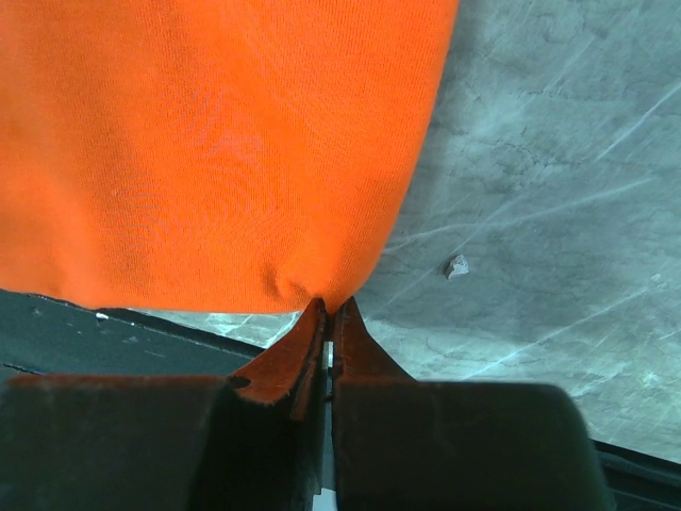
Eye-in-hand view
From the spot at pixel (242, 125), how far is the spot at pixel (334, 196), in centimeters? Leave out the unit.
3.0
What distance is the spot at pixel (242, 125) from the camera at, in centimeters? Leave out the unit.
10.8
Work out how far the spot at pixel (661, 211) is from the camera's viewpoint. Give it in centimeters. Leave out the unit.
11.0
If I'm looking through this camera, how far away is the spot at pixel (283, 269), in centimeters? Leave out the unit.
13.7
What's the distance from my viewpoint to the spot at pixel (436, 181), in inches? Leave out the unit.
4.5
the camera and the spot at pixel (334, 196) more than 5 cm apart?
Yes.
